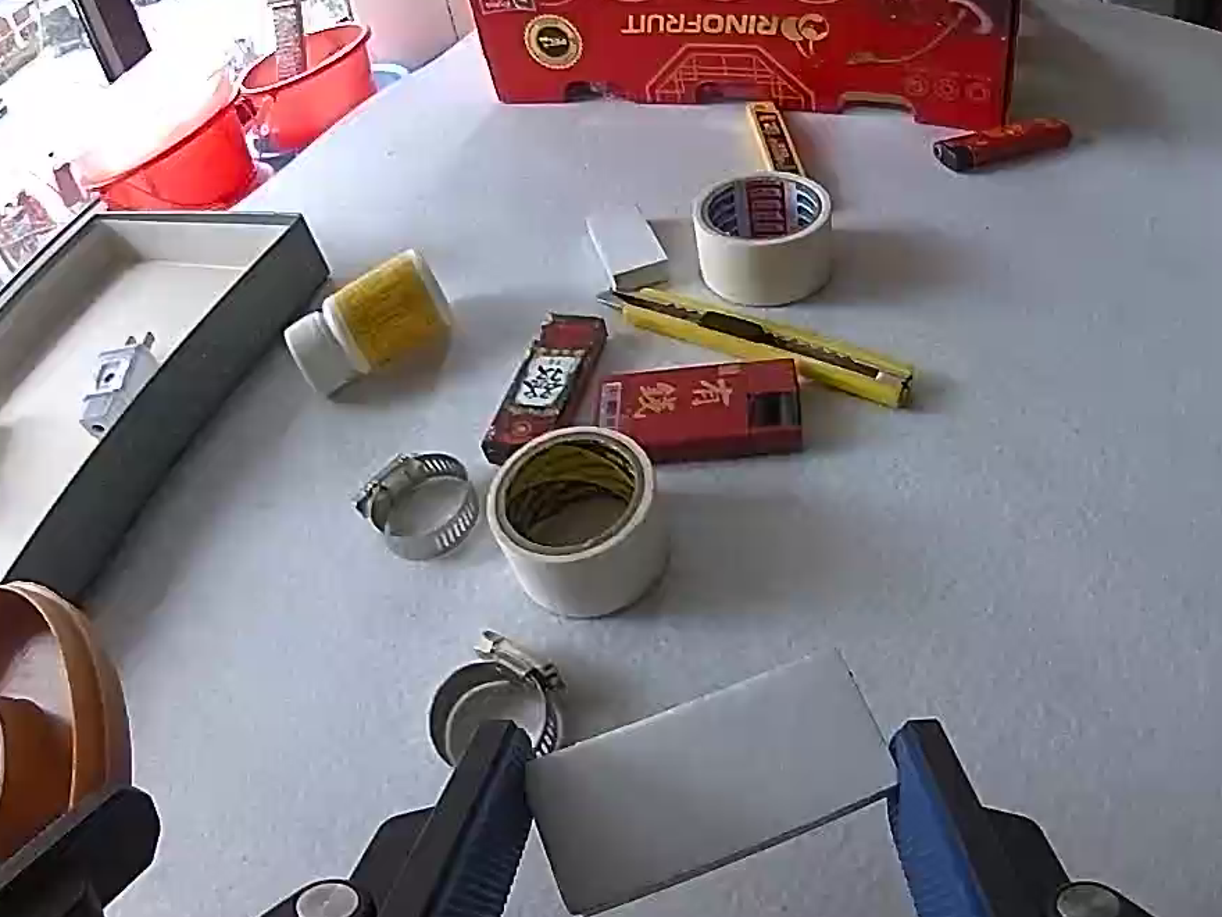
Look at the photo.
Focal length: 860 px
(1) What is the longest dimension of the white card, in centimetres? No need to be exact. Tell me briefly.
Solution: Around 5 centimeters, longest side.
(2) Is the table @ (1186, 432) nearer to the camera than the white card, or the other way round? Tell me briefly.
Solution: Closer: the white card
